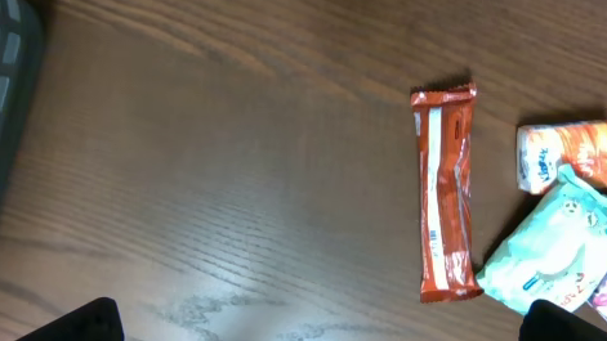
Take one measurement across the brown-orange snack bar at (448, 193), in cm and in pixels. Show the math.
Physical size ≈ 17.6 cm
Endpoints: (443, 92), (454, 298)
Apparent size = √((454 − 443)² + (298 − 92)²) = 206 px
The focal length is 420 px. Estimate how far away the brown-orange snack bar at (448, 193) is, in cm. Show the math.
Depth = focal length × physical size / apparent size = 420 × 17.6 / 206 = 35.9 cm
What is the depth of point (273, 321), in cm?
36.5
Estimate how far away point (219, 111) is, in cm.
34.9
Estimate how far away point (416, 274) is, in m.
0.364
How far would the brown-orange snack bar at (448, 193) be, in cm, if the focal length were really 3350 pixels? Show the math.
Depth = focal length × physical size / apparent size = 3350 × 17.6 / 206 = 286.2 cm
